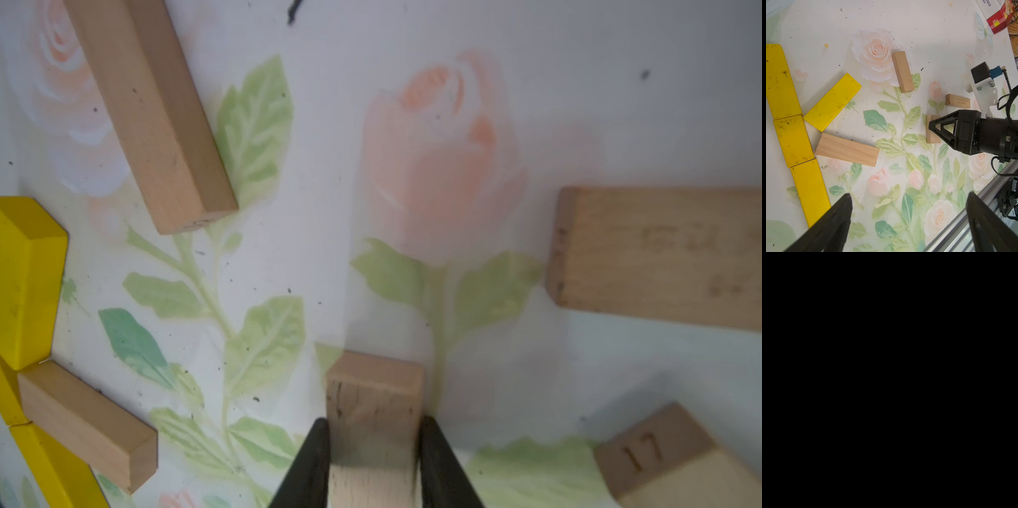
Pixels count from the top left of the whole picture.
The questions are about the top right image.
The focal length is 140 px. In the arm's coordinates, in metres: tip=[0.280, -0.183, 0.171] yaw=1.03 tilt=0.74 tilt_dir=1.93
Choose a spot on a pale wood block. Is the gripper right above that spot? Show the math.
Pale wood block: at (932, 139)
Going straight down, the gripper lands at: (864, 163)
Gap right in the picture: about 0.145 m
Gap up in the picture: about 0.033 m
Picture right, in the arm's axes = (cos(yaw), sin(yaw)) = (cos(1.03), sin(1.03)) = (0.515, 0.857)
Picture up, in the arm's axes = (-sin(yaw), cos(yaw)) = (-0.857, 0.515)
Move = gap right * picture right + gap up * picture up = 0.145 * (0.515, 0.857) + 0.033 * (-0.857, 0.515) = (0.046, 0.141) m
Goal = tip + move = (0.280, -0.183) + (0.046, 0.141) = (0.326, -0.042) m
Distance to move = sqrt(0.046^2 + 0.141^2) = 0.148 m
Lined up (within 0.02 m)? 0.148 >= 0.02, so no
